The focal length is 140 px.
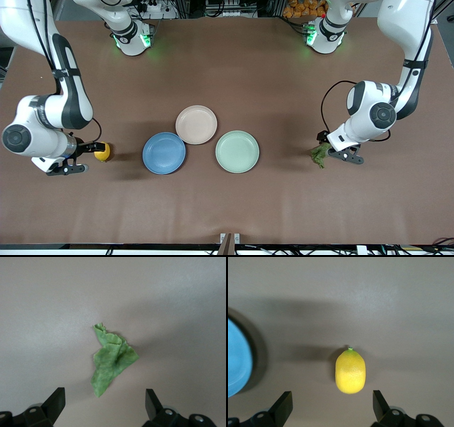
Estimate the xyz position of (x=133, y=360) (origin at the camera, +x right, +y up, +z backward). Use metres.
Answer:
(0.034, -0.029, -0.239)

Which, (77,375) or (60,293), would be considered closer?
(60,293)

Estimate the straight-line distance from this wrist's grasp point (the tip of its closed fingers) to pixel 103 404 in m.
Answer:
0.135

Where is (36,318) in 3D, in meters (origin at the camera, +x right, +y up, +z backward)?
(-0.145, 0.048, -0.255)

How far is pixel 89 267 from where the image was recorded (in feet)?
0.781

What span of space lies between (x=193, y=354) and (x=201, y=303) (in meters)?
0.096

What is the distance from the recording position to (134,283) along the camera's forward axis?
0.793 ft

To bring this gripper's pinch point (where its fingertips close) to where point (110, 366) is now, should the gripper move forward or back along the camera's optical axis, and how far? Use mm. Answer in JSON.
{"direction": "forward", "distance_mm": 80}

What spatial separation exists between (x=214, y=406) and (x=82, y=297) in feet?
1.118

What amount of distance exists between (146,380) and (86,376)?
121 mm

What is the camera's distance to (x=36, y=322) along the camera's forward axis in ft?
0.841

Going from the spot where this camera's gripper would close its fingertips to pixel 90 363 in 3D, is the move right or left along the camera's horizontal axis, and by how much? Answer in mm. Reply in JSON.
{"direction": "left", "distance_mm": 35}

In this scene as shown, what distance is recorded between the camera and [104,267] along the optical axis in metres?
0.238

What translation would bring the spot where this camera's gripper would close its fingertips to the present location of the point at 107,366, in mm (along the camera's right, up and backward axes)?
(-1, 22, -79)

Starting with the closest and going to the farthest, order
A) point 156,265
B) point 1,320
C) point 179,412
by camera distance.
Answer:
point 156,265 → point 1,320 → point 179,412

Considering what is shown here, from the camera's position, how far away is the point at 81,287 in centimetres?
24.4

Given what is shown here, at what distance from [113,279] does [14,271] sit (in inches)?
6.98

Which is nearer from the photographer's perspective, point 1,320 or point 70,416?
point 1,320

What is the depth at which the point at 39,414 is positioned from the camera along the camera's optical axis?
10.0cm

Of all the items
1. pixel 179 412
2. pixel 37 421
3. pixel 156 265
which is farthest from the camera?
pixel 179 412

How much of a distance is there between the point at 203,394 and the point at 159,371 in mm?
104

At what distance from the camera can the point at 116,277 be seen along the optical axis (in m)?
0.241

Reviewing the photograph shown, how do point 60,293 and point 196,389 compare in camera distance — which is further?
point 196,389

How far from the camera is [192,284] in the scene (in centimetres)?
24.0

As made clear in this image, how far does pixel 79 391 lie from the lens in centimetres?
27.9

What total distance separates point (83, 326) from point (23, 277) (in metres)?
0.135

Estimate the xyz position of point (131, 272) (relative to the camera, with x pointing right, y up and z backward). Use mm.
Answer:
(31, 124, -239)
